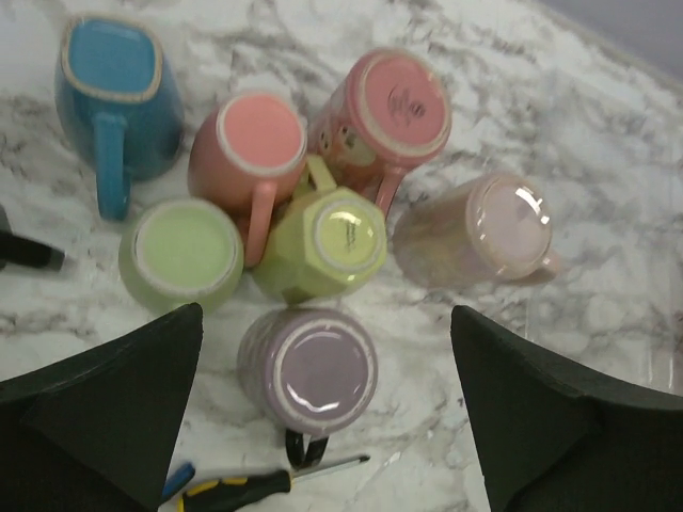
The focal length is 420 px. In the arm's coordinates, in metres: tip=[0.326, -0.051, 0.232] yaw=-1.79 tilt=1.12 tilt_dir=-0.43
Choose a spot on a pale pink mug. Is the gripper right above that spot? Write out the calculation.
Pale pink mug: at (382, 125)
Spot straight below the gripper: (230, 332)
Gap right in the image: about 0.073 m
Gap up in the image: about 0.135 m
Image right, in the arm's axes = (cos(yaw), sin(yaw)) = (cos(-1.79), sin(-1.79)) = (-0.217, -0.976)
Image up, in the arm's axes = (-sin(yaw), cos(yaw)) = (0.976, -0.217)
Move = gap right * image right + gap up * image up = 0.073 * (-0.217, -0.976) + 0.135 * (0.976, -0.217) = (0.116, -0.101) m
Goal = tip + move = (0.326, -0.051) + (0.116, -0.101) = (0.442, -0.152) m
Distance to move = sqrt(0.116^2 + (-0.101)^2) = 0.154 m
Lined up (within 0.02 m)? 0.154 >= 0.02, so no
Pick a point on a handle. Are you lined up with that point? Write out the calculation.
Handle: at (110, 127)
Spot straight below the gripper: (230, 332)
Gap right in the image: about -0.089 m
Gap up in the image: about 0.111 m
Image right, in the arm's axes = (cos(yaw), sin(yaw)) = (cos(-1.79), sin(-1.79)) = (-0.217, -0.976)
Image up, in the arm's axes = (-sin(yaw), cos(yaw)) = (0.976, -0.217)
Move = gap right * image right + gap up * image up = -0.089 * (-0.217, -0.976) + 0.111 * (0.976, -0.217) = (0.128, 0.063) m
Goal = tip + move = (0.326, -0.051) + (0.128, 0.063) = (0.454, 0.012) m
Distance to move = sqrt(0.128^2 + 0.063^2) = 0.143 m
Lined up (within 0.02 m)? 0.143 >= 0.02, so no
